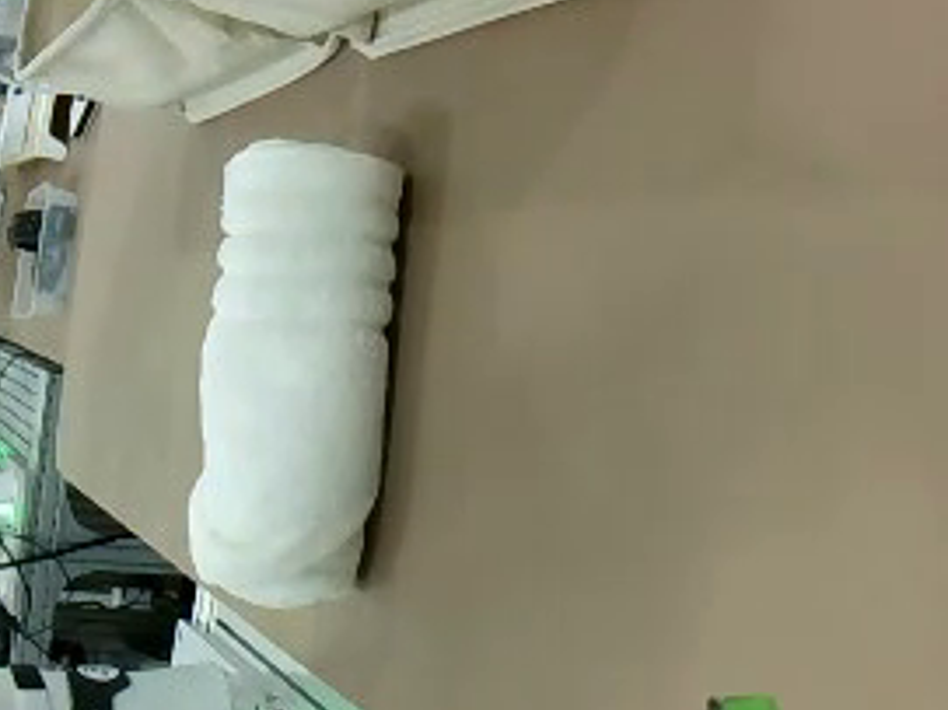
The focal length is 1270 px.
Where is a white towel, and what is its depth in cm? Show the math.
Location: (295, 365)
Opposite edges: (278, 608), (311, 140)
Span in pixels = √((311 - 278)² + (608 - 140)²) = 469 px
Actual span ≈ 21.2 cm
Depth = focal length × actual span / span in pixels = 1270 × 21.2 / 469 = 57.4 cm
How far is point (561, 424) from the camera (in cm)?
46.3
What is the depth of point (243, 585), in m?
0.57
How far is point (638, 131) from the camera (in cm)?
44.0
